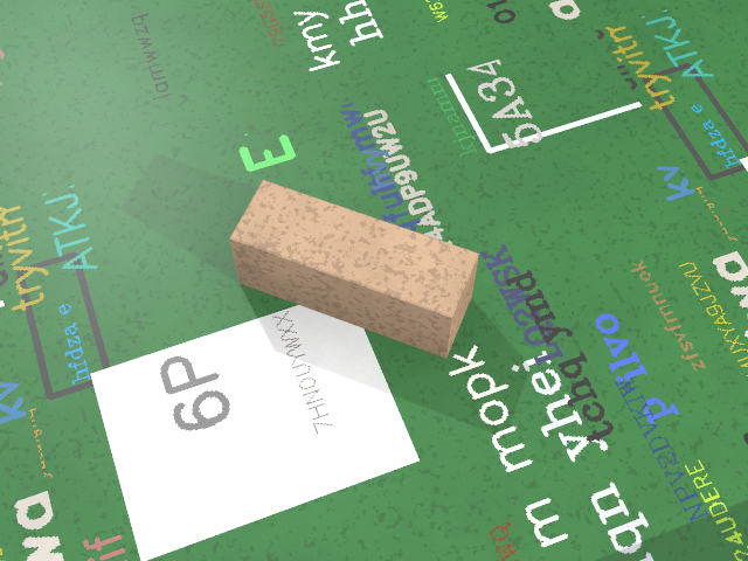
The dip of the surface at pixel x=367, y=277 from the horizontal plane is 0°.
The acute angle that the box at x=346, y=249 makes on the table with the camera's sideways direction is 22°.
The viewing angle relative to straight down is 30°.
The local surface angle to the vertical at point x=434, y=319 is 0°.
